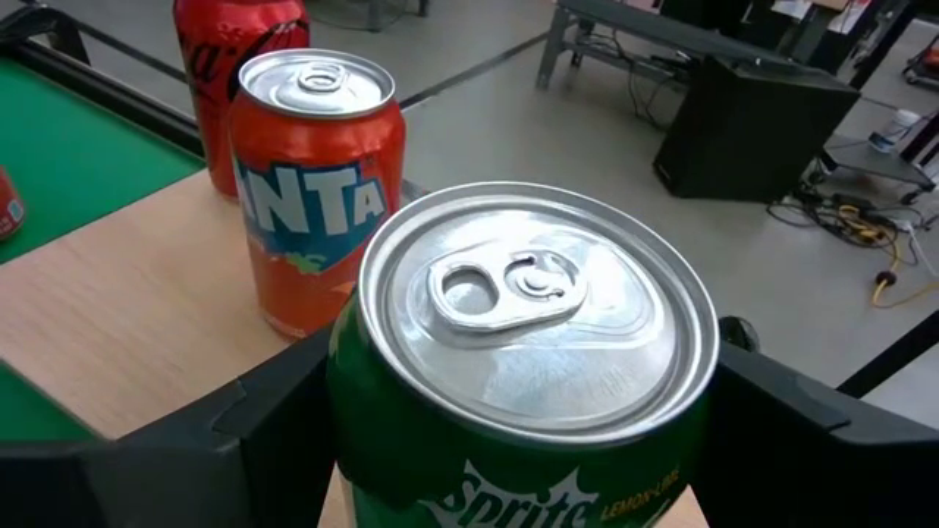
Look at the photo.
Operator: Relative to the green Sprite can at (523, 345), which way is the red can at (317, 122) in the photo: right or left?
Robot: left
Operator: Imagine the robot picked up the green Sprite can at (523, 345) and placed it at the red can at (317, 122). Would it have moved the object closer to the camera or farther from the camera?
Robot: farther
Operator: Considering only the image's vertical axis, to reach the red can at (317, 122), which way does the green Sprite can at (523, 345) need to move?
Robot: up
